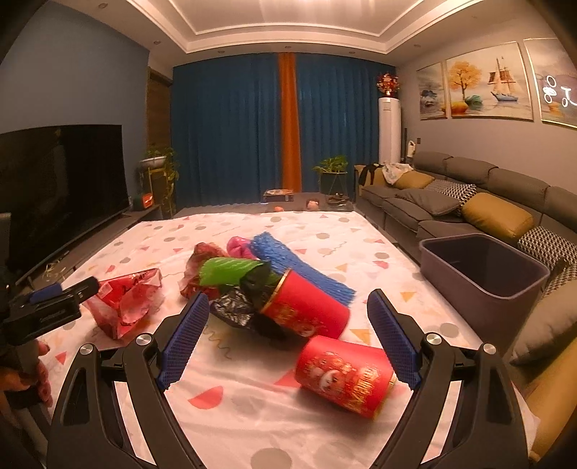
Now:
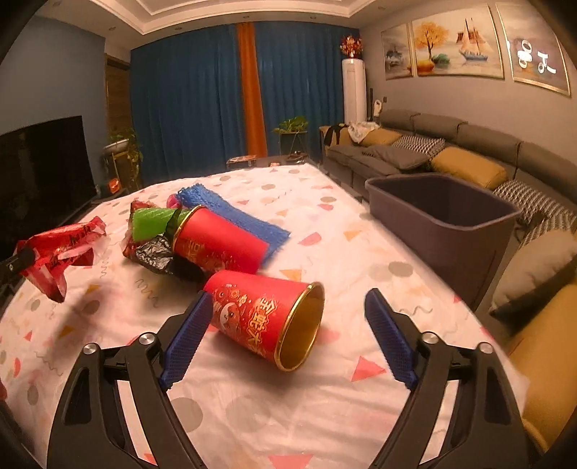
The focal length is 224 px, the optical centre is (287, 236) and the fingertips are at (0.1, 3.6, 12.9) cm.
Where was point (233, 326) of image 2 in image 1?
[336, 390]
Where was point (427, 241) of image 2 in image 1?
[474, 307]
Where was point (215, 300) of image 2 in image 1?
[317, 366]
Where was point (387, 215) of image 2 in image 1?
[438, 279]
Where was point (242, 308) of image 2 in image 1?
[347, 375]
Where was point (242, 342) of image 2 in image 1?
[338, 401]
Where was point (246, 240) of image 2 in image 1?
[332, 306]
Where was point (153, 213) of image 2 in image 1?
[229, 264]
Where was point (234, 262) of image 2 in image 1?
[324, 327]
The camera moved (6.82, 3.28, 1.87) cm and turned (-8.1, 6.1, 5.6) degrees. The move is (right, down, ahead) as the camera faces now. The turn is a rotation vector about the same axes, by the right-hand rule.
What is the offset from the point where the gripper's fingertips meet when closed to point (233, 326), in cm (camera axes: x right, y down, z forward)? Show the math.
Same point in image 1: (336, 390)
Lens distortion: too large to triangulate
Depth by eye ~ 13.9 cm
Right of the camera ~ -3.6 cm
Down from the camera ~ 6.1 cm
Offset = (right, down, depth) - fingertips = (-3.6, 6.1, 13.9) - (0.1, 3.6, 12.9) = (-3.7, 2.5, 1.0) cm
Would the fingertips close on that exact spot? no
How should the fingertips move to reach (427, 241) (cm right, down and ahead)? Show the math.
Same point in image 1: (474, 307)
Lens distortion: too large to triangulate
Depth by eye ~ 22.6 cm
Right of the camera ~ 16.6 cm
Down from the camera ~ 0.6 cm
Offset = (right, down, depth) - fingertips = (16.6, 0.6, 22.6) - (0.1, 3.6, 12.9) = (16.5, -3.0, 9.7) cm
Would the fingertips close on that exact spot? no
